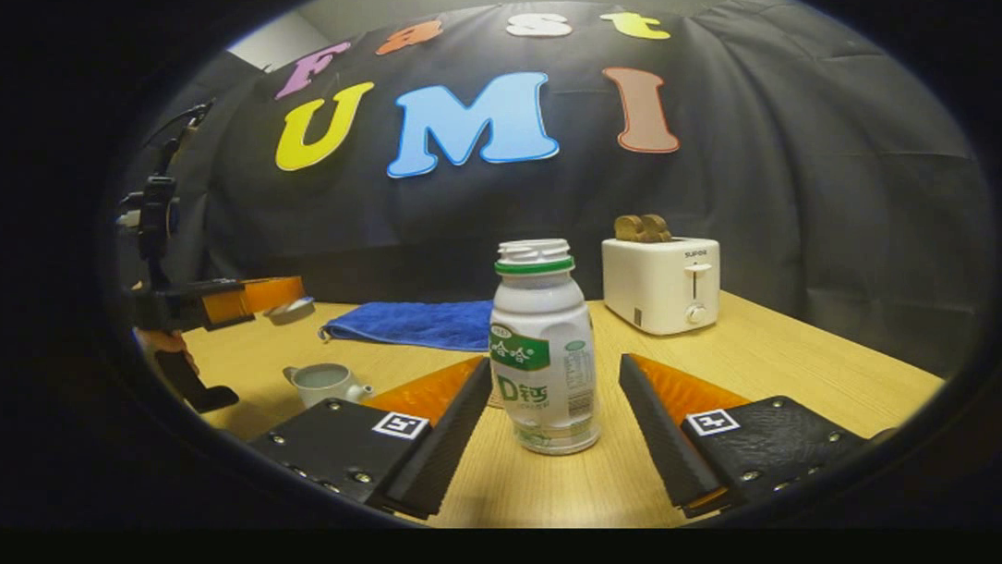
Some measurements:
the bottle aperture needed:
6 cm
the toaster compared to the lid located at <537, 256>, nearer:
the lid
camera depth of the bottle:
14 cm
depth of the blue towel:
40 cm
